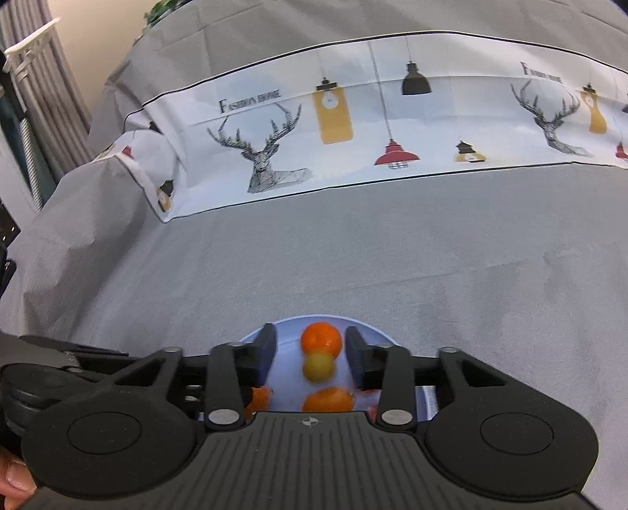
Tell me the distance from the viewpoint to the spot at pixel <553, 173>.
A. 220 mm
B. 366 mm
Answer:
B
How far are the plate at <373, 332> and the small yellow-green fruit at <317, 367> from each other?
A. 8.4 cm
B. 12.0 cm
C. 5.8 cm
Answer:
C
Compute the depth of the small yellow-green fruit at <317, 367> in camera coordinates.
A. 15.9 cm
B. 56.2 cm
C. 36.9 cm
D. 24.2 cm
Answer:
D
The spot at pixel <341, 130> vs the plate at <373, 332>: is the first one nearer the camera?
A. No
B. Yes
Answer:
A
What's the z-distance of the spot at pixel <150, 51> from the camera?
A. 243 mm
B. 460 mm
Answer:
B
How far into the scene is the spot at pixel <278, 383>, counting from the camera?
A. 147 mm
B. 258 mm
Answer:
B
